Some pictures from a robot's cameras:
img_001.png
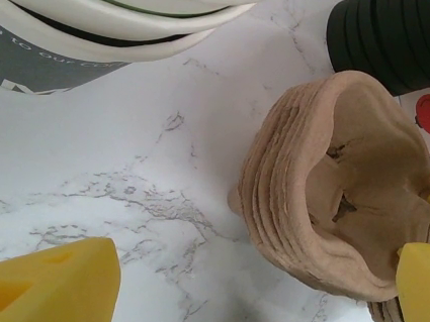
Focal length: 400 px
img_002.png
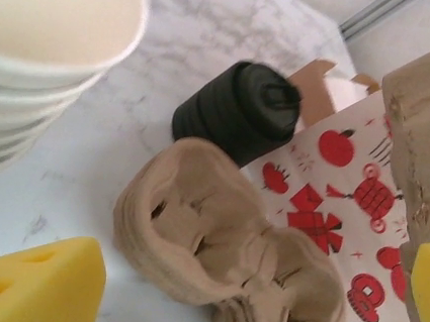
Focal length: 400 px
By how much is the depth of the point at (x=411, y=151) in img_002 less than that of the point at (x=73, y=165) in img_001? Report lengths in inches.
2
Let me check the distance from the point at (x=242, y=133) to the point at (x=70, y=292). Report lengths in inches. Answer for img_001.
7
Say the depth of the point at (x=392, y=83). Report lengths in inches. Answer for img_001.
11
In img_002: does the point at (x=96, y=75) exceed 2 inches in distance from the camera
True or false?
True
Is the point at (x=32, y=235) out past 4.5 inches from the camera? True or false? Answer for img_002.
True
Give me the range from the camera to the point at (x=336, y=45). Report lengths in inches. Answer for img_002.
31
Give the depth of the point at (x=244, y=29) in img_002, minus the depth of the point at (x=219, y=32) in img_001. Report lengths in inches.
13
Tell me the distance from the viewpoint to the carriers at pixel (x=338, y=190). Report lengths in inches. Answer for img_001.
9
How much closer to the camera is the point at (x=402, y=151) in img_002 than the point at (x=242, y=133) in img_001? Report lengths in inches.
4
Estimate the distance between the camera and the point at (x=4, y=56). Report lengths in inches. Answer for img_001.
5
